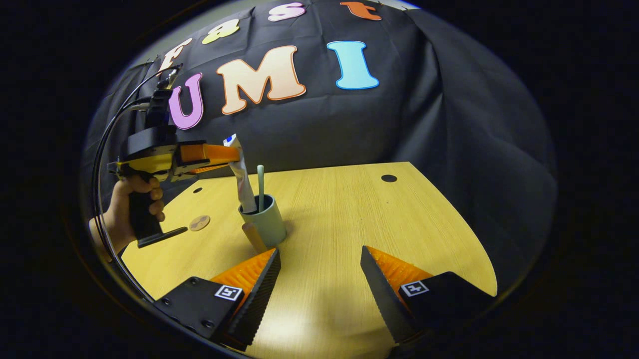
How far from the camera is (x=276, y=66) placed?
444 mm

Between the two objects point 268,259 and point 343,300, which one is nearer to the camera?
point 268,259

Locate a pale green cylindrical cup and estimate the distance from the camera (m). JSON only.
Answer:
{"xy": [267, 224], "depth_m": 0.283}

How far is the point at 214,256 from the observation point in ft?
0.899

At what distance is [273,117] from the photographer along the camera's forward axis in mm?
562

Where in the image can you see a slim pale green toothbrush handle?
(260, 187)

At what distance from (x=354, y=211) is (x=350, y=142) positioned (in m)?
0.350

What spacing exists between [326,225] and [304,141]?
40.6 centimetres

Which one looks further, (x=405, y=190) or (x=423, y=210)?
(x=405, y=190)

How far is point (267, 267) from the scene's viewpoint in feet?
0.351

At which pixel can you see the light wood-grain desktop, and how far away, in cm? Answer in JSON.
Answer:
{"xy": [349, 220], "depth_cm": 35.4}

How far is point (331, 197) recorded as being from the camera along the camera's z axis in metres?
0.454

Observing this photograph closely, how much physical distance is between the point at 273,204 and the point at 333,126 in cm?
43.0

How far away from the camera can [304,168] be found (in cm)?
68.3

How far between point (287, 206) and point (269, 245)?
0.162m

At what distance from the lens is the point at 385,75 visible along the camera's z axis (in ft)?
1.460

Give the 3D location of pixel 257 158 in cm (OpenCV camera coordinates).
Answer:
(-28.1, -12.5, 66.4)

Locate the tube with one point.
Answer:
[241, 174]

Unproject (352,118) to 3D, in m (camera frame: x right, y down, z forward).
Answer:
(0.123, -0.282, 0.554)

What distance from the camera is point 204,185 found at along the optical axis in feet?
2.244
